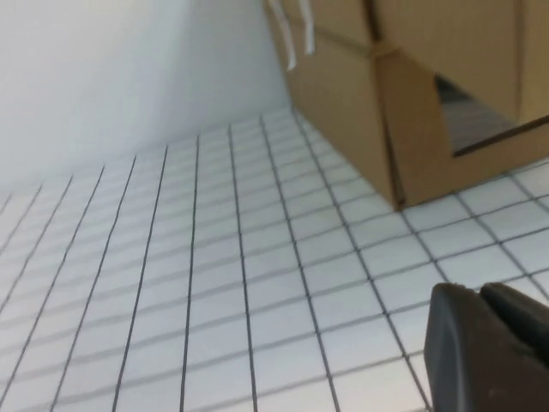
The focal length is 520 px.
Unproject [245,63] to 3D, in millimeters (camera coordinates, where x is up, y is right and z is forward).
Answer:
(206, -33, 716)

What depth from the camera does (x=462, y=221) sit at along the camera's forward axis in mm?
415

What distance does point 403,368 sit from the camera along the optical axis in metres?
0.311

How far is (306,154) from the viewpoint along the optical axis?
23.46 inches

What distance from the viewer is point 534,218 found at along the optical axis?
0.395 meters

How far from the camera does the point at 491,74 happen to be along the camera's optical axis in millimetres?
256

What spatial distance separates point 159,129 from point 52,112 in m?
0.144

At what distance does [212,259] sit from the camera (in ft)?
1.531

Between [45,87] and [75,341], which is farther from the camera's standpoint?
[45,87]

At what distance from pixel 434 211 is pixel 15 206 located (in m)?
0.555

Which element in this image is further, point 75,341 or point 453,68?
point 75,341

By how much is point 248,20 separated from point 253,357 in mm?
489

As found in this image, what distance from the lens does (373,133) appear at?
0.429 meters

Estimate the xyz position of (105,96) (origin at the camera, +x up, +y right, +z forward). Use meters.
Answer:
(0.159, -0.226, 0.717)

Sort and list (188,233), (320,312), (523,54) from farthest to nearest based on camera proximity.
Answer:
(188,233), (320,312), (523,54)

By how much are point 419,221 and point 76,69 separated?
503mm

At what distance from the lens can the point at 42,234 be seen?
60.9 centimetres

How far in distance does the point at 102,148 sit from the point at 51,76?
4.51 inches

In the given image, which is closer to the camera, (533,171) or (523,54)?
(523,54)

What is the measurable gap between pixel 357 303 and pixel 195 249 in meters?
0.181

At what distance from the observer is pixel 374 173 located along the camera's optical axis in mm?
470

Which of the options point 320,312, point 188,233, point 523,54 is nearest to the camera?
point 523,54

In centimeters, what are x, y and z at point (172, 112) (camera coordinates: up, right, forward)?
(14.2, -13.7, 73.9)
